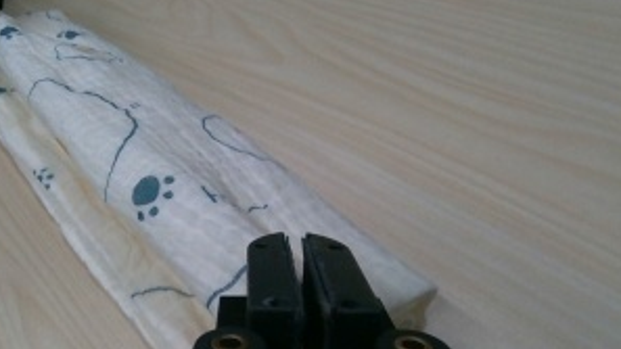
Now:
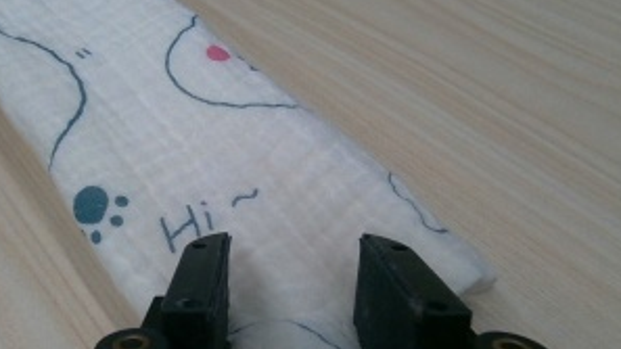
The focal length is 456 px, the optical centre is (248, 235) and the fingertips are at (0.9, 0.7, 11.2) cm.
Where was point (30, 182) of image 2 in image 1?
[69, 278]
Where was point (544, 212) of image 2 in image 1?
[473, 252]
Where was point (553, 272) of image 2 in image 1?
[479, 305]
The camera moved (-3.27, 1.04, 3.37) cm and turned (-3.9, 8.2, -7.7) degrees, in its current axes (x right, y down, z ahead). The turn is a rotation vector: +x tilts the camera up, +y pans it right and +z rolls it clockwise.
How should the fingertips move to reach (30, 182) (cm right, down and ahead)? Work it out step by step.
Same point in image 1: (69, 278)
Lens distortion: small
Corrected for the turn = (69, 278) rotated by (3.9, -8.2, 7.7) degrees = (-13, 218)
Shift in x = -13 - 30 = -43 px
Pixels from centre = -13 - 248 = -261 px
Depth = (focal length * move right - pixels from centre * move ahead) / shift = (456 * (-3.27) - (-261) * 3.37) / (-43) = (-1491.12 - (-879.57)) / (-43) = -611.55 / (-43) = 14.2 cm
Right of the camera = (x - centre x) * depth / focal length = (30 - 248) * 14.2 / 456 = -6.8 cm
Down from the camera = (y - centre y) * depth / focal length = (182 - 235) * 14.2 / 456 = -1.7 cm
Offset = (right, down, depth) - fingertips = (-6.8, -1.7, 14.2) - (0.9, 0.7, 11.2) = (-7.7, -2.4, 3.0) cm
Between the fingers? no
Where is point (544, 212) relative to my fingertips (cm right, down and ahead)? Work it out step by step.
Same point in image 1: (473, 252)
Lens distortion: small
Corrected for the turn = (473, 252) rotated by (3.9, -8.2, 7.7) degrees = (395, 245)
Shift in x = 395 - 544 = -149 px
Pixels from centre = 395 - 248 = 147 px
Depth = (focal length * move right - pixels from centre * move ahead) / shift = (456 * (-3.27) - 147 * 3.37) / (-149) = (-1491.12 - 495.39) / (-149) = -1986.51 / (-149) = 13.3 cm
Right of the camera = (x - centre x) * depth / focal length = (544 - 248) * 13.3 / 456 = 8.6 cm
Down from the camera = (y - centre y) * depth / focal length = (212 - 235) * 13.3 / 456 = -0.7 cm
Offset = (right, down, depth) - fingertips = (8.6, -0.7, 13.3) - (0.9, 0.7, 11.2) = (7.7, -1.4, 2.1) cm
Between the fingers? no
